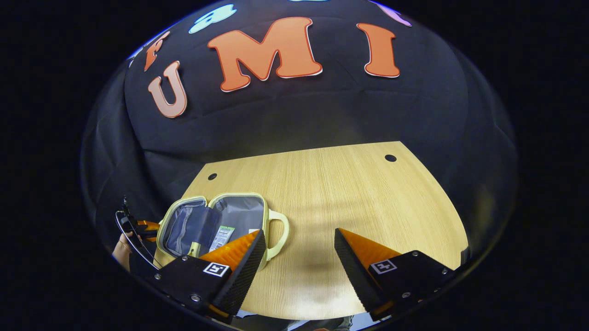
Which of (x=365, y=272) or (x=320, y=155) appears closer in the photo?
(x=365, y=272)

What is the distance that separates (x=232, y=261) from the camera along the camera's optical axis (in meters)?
0.083

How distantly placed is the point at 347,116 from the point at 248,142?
447mm

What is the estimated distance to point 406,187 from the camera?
0.424 metres

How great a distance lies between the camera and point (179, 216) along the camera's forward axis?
41.4 cm

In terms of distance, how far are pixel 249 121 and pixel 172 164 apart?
60.5 centimetres

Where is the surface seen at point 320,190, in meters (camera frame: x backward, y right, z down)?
(-0.496, 0.087, 0.080)

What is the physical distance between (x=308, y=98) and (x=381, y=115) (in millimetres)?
327

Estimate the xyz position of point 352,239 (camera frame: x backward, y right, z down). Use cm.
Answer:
(-11.3, 5.2, 7.1)

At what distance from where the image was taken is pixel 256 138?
2.064ft

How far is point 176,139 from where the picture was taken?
0.585 m

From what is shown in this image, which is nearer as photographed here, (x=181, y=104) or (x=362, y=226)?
(x=362, y=226)

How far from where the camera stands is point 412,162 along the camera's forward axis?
51.5cm

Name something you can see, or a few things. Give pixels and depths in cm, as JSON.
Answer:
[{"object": "wooden table", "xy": [345, 192], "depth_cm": 46.9}, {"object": "small pale-yellow suitcase", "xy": [237, 195], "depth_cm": 44.4}, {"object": "labelled packet", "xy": [222, 236], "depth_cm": 35.7}]

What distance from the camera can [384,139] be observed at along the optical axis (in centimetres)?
62.8

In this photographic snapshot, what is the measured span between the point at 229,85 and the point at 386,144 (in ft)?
2.519

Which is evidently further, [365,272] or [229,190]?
[229,190]

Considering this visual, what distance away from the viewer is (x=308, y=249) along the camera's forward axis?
0.335m
